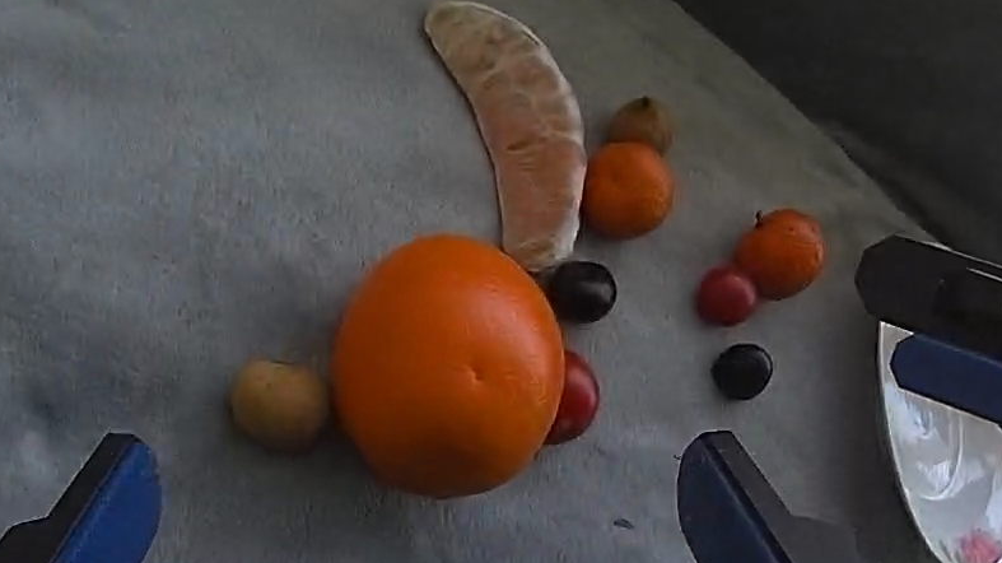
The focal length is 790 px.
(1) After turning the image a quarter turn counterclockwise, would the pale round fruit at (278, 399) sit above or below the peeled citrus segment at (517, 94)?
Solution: Below.
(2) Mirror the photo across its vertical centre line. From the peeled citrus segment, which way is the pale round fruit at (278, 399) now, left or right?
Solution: Right.
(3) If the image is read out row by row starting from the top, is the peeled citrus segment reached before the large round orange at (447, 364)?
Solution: Yes.
